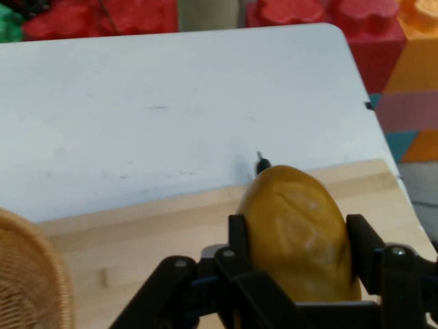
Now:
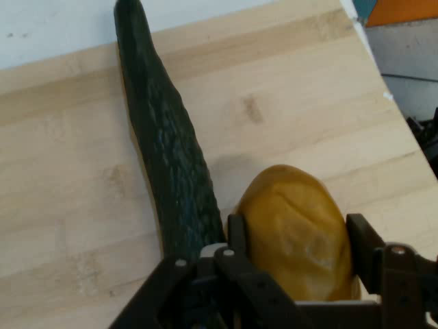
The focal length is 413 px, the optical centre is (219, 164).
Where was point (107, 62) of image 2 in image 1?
[244, 194]
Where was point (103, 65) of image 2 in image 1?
[242, 196]
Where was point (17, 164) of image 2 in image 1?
[195, 252]
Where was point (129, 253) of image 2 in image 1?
hidden
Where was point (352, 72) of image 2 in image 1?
[398, 212]
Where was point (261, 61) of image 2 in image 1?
[339, 200]
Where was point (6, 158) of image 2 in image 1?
[189, 248]
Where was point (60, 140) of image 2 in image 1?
[219, 239]
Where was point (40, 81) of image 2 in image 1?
[205, 203]
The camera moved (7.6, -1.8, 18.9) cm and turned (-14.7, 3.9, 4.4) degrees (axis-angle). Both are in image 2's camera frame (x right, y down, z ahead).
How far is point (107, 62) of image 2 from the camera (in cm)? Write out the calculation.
In image 1: (244, 194)
Lens distortion: small
With the camera's turn undone = (244, 194) rotated by (14.7, -3.9, -4.4) degrees = (214, 86)
Parallax in x = 214 − 107 = 107 px
Pixels from centre = 214 − 219 = -5 px
Depth = (focal length × move right − pixels from centre × move ahead) ÷ parallax = (413 × 7.6 − (-5) × 18.9) ÷ 107 = (3138.8 − (-94.5)) ÷ 107 = 3233.3 ÷ 107 = 30.2 cm
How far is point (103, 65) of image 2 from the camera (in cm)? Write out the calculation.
In image 1: (242, 196)
Lens distortion: small
With the camera's turn undone = (242, 196) rotated by (14.7, -3.9, -4.4) degrees = (212, 88)
Parallax in x = 212 − 103 = 109 px
Pixels from centre = 212 − 219 = -7 px
Depth = (focal length × move right − pixels from centre × move ahead) ÷ parallax = (413 × 7.6 − (-7) × 18.9) ÷ 109 = (3138.8 − (-132.3)) ÷ 109 = 3271.1 ÷ 109 = 30.0 cm
